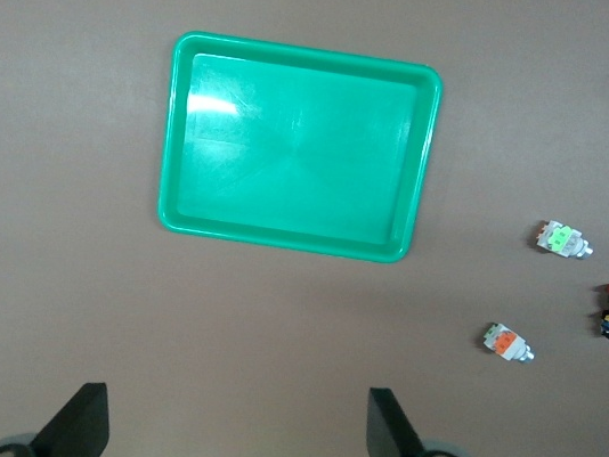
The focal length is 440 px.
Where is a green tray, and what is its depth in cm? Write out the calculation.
Location: (297, 149)
Edge pixels: (166, 128), (425, 167)
Span in pixels = sqrt((425 - 166)^2 + (167 - 128)^2) = 262 px
Real span: about 33.3 cm
Depth = focal length * real span / span in pixels = 440 * 33.3 / 262 = 55.9 cm
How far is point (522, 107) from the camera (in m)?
0.570
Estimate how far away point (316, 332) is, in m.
0.639
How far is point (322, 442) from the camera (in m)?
0.677
